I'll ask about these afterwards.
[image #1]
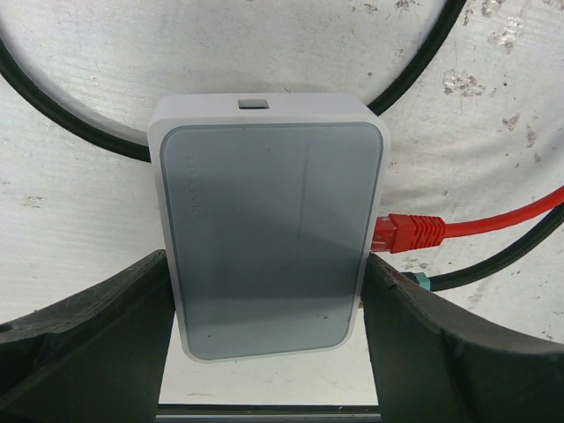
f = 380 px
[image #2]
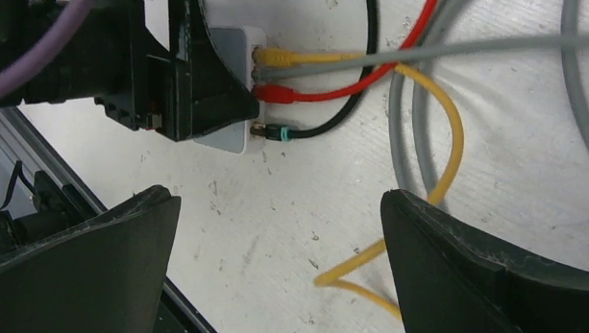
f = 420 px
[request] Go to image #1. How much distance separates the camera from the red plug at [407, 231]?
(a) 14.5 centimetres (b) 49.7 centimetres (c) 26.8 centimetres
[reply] (a) 14.5 centimetres
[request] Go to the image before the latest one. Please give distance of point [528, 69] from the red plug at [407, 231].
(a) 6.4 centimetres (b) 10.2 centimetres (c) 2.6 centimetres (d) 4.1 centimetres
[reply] (b) 10.2 centimetres
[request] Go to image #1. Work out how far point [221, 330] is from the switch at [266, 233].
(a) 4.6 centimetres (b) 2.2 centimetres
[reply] (a) 4.6 centimetres
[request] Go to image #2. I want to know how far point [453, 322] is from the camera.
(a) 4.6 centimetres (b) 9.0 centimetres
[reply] (b) 9.0 centimetres
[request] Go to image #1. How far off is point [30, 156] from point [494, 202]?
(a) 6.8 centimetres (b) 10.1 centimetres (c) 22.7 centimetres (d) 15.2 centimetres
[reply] (c) 22.7 centimetres
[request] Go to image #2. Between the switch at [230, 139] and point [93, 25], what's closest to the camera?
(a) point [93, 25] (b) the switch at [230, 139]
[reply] (a) point [93, 25]
